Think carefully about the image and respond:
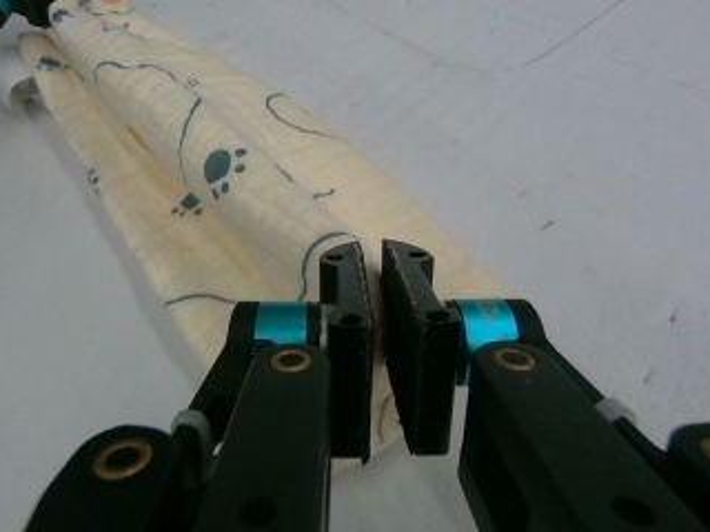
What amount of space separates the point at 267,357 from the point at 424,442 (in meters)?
0.033

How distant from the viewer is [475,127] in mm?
185

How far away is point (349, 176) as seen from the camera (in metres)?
0.176

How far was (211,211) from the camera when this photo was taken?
0.178m

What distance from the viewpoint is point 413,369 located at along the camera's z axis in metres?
0.083

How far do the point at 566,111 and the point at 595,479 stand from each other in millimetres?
160

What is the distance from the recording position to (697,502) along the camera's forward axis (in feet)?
0.176

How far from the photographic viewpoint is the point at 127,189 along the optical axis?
0.200 metres

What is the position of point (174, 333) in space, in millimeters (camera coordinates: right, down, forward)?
(-62, 23, 159)

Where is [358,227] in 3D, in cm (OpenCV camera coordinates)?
(0.1, -1.3, 16.0)

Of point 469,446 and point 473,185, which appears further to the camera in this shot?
point 473,185

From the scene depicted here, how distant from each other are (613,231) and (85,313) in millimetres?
182

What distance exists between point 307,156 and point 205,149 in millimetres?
38

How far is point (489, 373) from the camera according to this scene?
0.069 meters

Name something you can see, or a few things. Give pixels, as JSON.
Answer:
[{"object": "cloth", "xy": [207, 142]}]

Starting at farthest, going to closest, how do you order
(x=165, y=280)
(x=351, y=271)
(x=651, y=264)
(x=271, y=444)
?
(x=165, y=280) → (x=651, y=264) → (x=351, y=271) → (x=271, y=444)

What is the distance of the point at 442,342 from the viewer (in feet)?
0.260

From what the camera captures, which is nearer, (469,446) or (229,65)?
(469,446)
